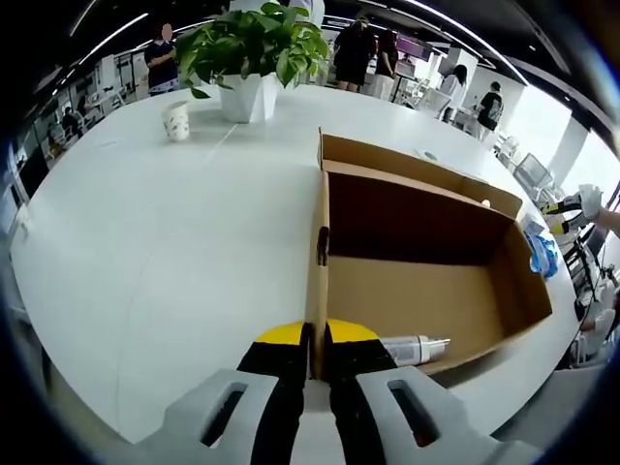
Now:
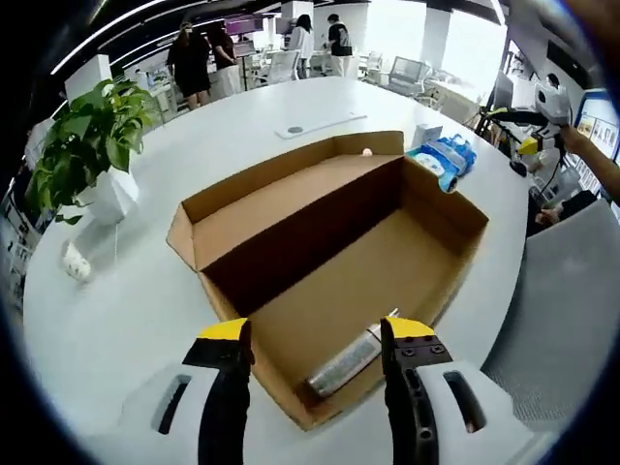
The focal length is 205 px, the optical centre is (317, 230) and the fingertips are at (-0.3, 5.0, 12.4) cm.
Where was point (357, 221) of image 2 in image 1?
[451, 248]
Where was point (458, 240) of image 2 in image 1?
[514, 323]
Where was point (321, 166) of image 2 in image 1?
[443, 190]
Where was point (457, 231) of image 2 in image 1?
[520, 313]
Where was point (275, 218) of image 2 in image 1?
[402, 182]
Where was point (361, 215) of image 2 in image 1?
[458, 246]
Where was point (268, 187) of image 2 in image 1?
[394, 175]
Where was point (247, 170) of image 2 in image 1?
[383, 149]
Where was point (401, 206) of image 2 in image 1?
[487, 264]
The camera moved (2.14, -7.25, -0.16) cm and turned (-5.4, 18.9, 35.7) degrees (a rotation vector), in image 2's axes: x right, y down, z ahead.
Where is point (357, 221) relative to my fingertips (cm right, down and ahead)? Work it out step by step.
Same point in image 1: (451, 248)
Lens distortion: too large to triangulate
Estimated depth ≈ 27.7 cm
Right of the camera ≈ 5.6 cm
Down from the camera ≈ -1.3 cm
Offset = (right, down, depth) − fingertips = (5.6, -1.3, 27.7) − (-0.3, 5.0, 12.4) = (5.9, -6.3, 15.3) cm
Is that point where the fingertips would close? no
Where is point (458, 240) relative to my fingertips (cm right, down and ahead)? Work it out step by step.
Same point in image 1: (514, 323)
Lens distortion: too large to triangulate
Estimated depth ≈ 24.7 cm
Right of the camera ≈ 20.6 cm
Down from the camera ≈ 1.5 cm
Offset = (right, down, depth) − fingertips = (20.6, 1.5, 24.7) − (-0.3, 5.0, 12.4) = (20.9, -3.5, 12.3) cm
Is that point where the fingertips would close? no
